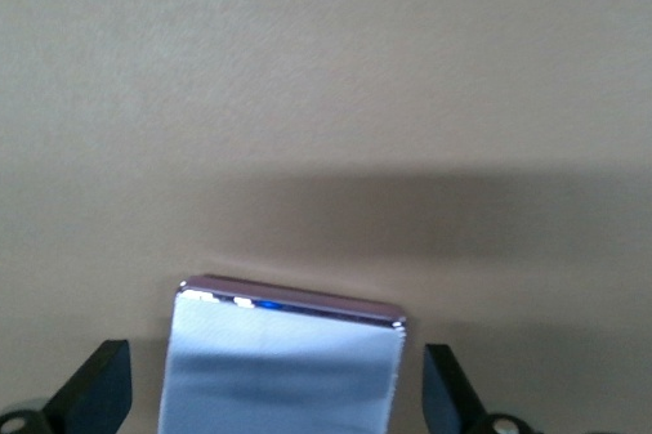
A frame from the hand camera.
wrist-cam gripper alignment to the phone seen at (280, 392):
left by 0 centimeters, then down by 1 centimeter
